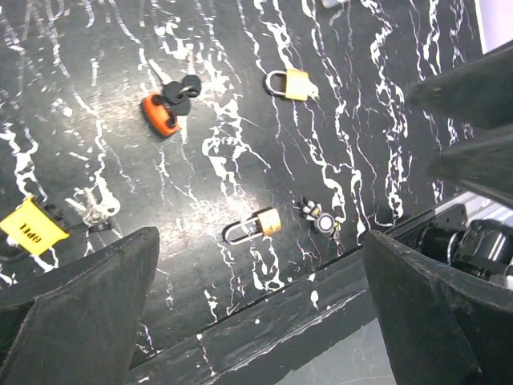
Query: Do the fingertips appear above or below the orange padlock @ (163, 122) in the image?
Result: below
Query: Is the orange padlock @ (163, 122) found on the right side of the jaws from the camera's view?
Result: no
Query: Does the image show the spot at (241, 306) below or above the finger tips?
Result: below
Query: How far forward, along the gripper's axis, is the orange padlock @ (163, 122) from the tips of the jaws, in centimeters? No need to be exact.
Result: 19
